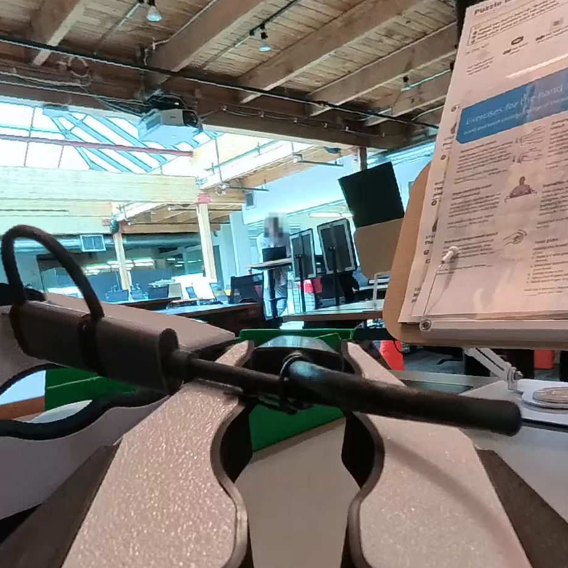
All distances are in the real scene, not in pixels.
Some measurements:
The segment joining pixel (x=316, y=235) and pixel (x=353, y=398) has a length of 3432 millimeters.
Looking through the camera, pixel (x=353, y=398) is about 95 millimeters away.
The distance between the lens and pixel (x=58, y=250) is 147 millimeters.
Between pixel (x=316, y=235) and pixel (x=484, y=508), the one that comes first in depth is pixel (x=484, y=508).
The scene depth at pixel (x=476, y=184) is 573 millimeters.
